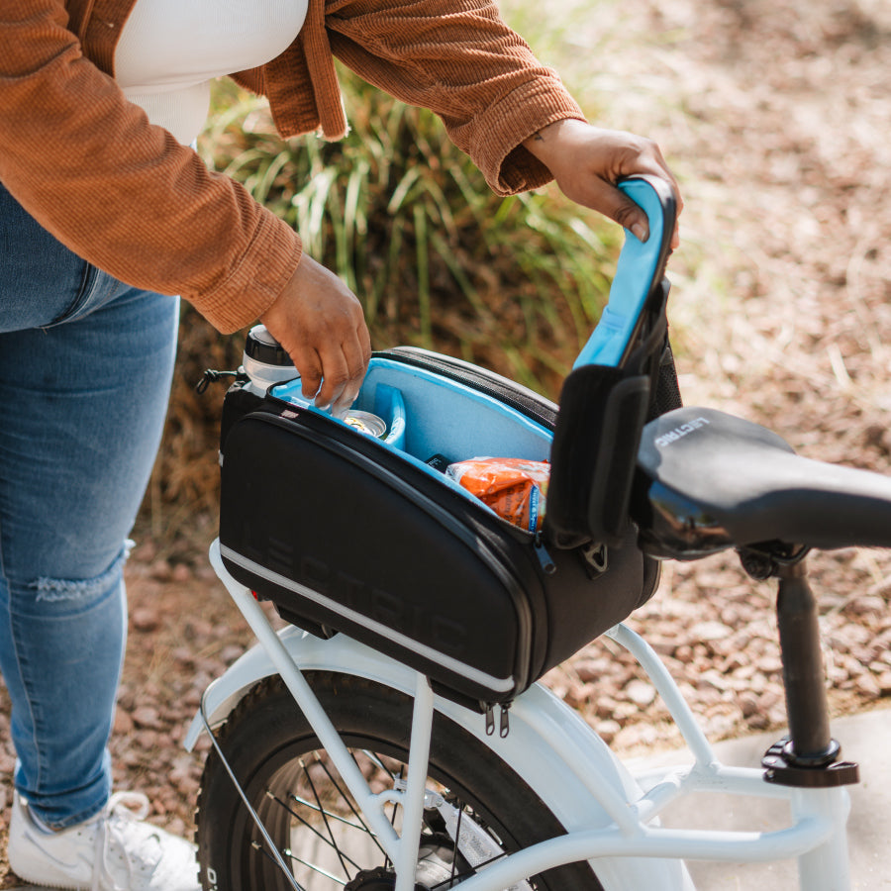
i need the depth for the water bottle at (265, 361)
Use feet. Just the number.
=> 4.8
the depth at the reflective strip at (372, 625) (feet)? Just the number.
=> 4.5
Can I get the width of the seat post at (804, 670) (feet)? Just the number.
=> 0.1
